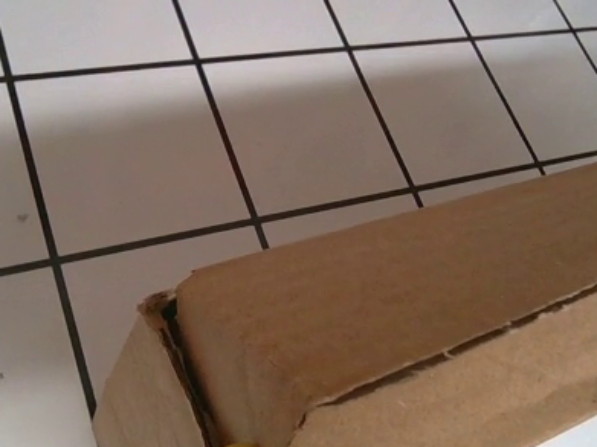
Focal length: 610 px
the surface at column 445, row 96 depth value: 39.5 cm.
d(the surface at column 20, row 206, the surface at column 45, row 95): 6.3 cm.
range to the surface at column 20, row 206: 26.5 cm.
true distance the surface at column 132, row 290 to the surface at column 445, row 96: 23.7 cm.
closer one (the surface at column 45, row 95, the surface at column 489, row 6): The surface at column 45, row 95.
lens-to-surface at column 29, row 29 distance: 30.7 cm.
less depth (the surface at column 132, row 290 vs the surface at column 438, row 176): The surface at column 132, row 290.
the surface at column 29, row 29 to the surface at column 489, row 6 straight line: 31.5 cm.
